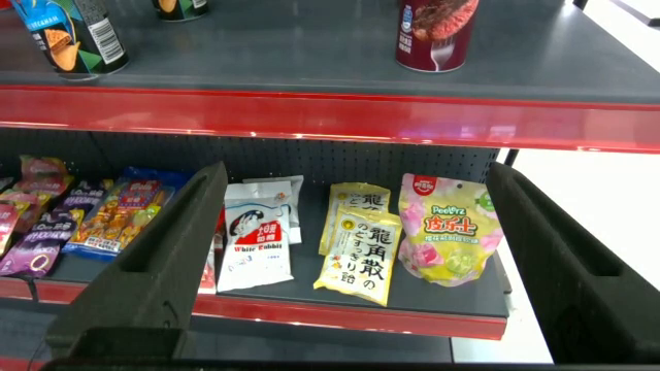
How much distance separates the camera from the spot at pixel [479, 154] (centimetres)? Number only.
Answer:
71.2
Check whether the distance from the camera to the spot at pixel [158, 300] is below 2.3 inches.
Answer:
No
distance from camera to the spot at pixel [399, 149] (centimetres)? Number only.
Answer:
72.6
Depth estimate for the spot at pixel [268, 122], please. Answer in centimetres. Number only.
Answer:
29.9
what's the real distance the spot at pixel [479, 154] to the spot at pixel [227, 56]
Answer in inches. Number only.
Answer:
21.9
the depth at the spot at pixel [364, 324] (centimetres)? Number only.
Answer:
60.5
